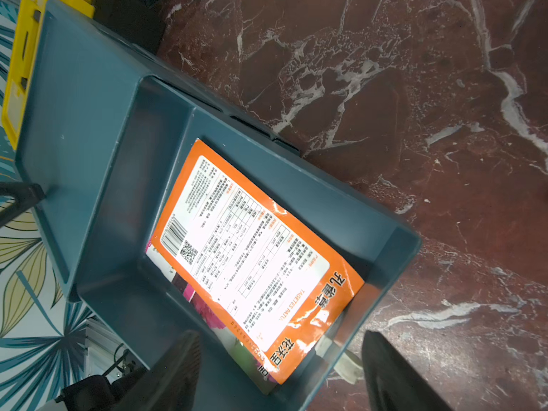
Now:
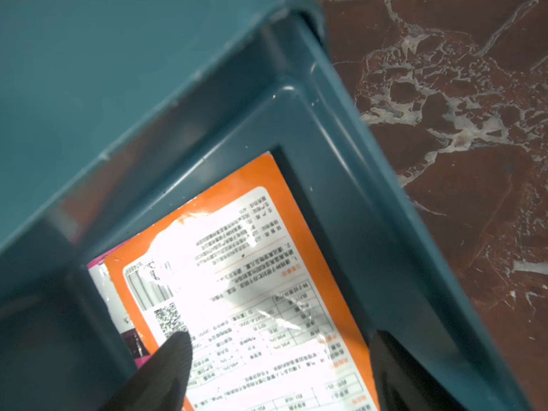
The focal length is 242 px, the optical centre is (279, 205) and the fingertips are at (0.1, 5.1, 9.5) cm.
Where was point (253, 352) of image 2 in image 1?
[232, 245]
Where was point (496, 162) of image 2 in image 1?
[380, 85]
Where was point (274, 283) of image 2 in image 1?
[225, 199]
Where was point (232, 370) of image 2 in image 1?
[227, 263]
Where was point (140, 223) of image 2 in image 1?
[161, 211]
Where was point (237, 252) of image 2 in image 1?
[203, 194]
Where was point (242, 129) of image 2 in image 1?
[185, 136]
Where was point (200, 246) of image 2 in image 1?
[187, 202]
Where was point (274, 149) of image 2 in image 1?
[200, 136]
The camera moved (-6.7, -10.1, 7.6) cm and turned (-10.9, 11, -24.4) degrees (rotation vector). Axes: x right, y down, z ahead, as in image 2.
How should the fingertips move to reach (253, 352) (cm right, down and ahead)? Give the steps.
In image 1: (232, 245)
Lens distortion: small
Corrected for the turn = (232, 245) rotated by (10.9, -11, 24.4) degrees = (180, 166)
Disparity in y = 166 - 352 = -186 px
Pixels from centre = 166 - 205 = -39 px
Depth = (focal length × move down - pixels from centre × move ahead) / disparity = (242 × (-10.1) - (-39) × 7.6) / (-186) = (-2444.2 - (-296.4)) / (-186) = -2147.8 / (-186) = 11.5 cm
Right of the camera ≈ -1.2 cm
Down from the camera ≈ 6.5 cm
From the fingertips = (right, down, depth) - fingertips = (-1.2, 6.5, 11.5) - (0.1, 5.1, 9.5) = (-1.3, 1.4, 2.0) cm
Would the fingertips close on that exact spot? no
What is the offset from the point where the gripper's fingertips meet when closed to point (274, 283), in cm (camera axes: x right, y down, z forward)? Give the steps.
In image 1: (225, 199)
Lens distortion: small
Corrected for the turn = (225, 199) rotated by (10.9, -11, 24.4) degrees = (191, 117)
Disparity in y = 117 - 283 = -166 px
Pixels from centre = 117 - 205 = -88 px
Depth = (focal length × move down - pixels from centre × move ahead) / disparity = (242 × (-10.1) - (-88) × 7.6) / (-166) = (-2444.2 - (-668.8)) / (-166) = -1775.4 / (-166) = 10.7 cm
Right of the camera ≈ -0.2 cm
Down from the camera ≈ 3.2 cm
From the fingertips = (right, down, depth) - fingertips = (-0.2, 3.2, 10.7) - (0.1, 5.1, 9.5) = (-0.3, -1.9, 1.2) cm
Would the fingertips close on that exact spot? no
